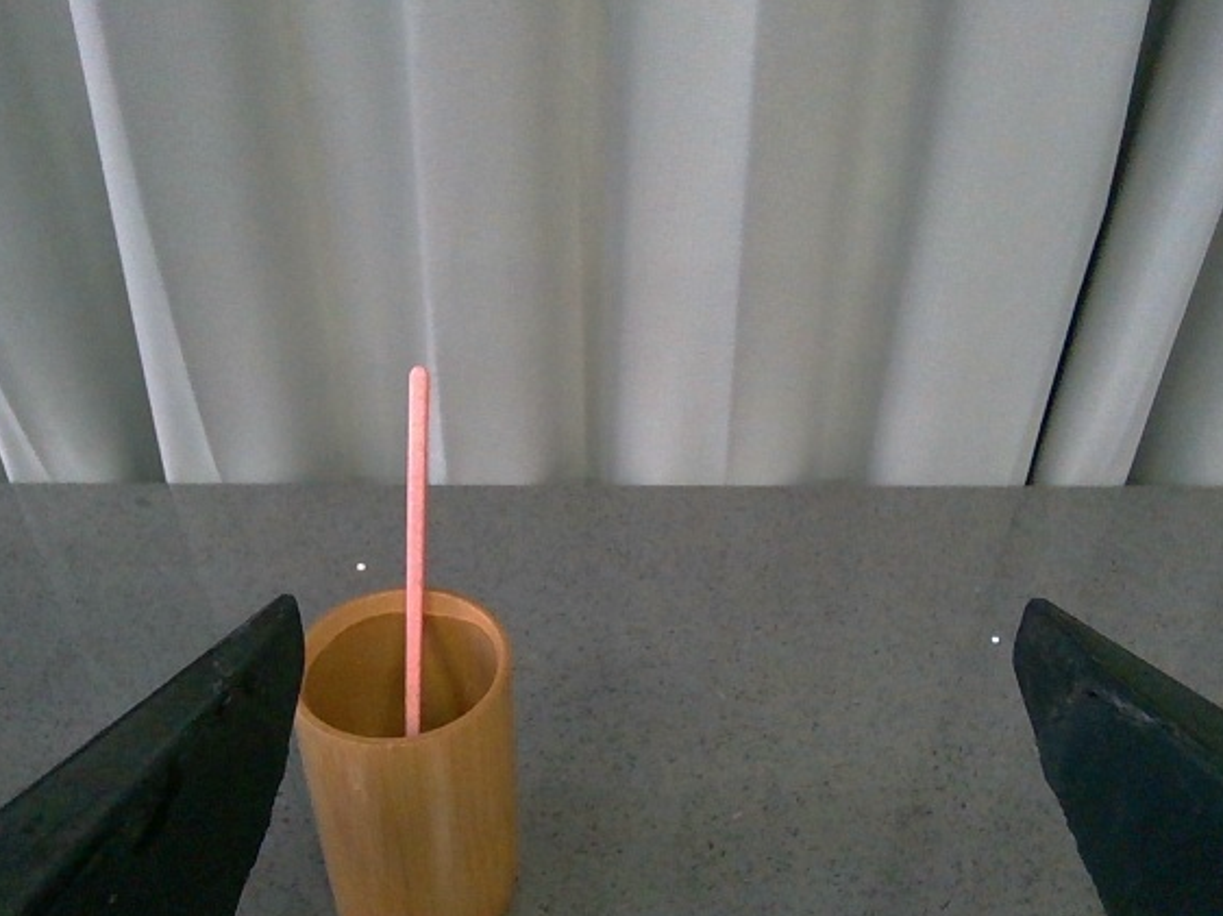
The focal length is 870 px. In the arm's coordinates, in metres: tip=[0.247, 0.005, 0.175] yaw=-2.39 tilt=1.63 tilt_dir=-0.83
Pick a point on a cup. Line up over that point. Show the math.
Cup: pixel (412, 812)
Going straight down, the gripper lands: below the picture
Error right in the picture ≈ -0.067 m
Error up in the picture ≈ 0.130 m
Picture right, in the arm's axes = (cos(yaw), sin(yaw)) = (cos(-2.39), sin(-2.39)) = (-0.731, -0.683)
Picture up, in the arm's axes = (-sin(yaw), cos(yaw)) = (0.683, -0.731)
Move = error right × picture right + error up × picture up = -0.067 × (-0.731, -0.683) + 0.130 × (0.683, -0.731) = (0.138, -0.049) m
Target = tip + move = (0.247, 0.005) + (0.138, -0.049) = (0.385, -0.044) m
Length of the move = √(0.138² + (-0.049)²) = 0.146 m
Lined up already (within 0.02 m)? 0.146 ≥ 0.02, so no
